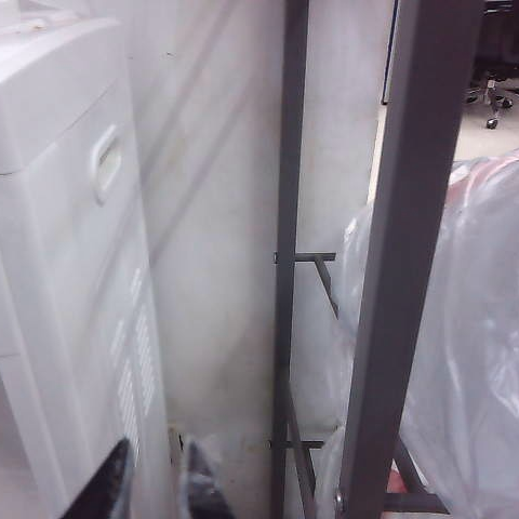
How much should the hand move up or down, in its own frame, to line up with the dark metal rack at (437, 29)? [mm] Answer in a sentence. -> The up/down move of the end effector in its own frame that lines it up with the dark metal rack at (437, 29) is 58 mm up.
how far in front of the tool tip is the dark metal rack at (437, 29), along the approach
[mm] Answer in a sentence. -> The remaining forward travel before the fingers are even with the dark metal rack at (437, 29) is 144 mm.
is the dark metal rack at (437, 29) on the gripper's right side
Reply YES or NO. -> YES
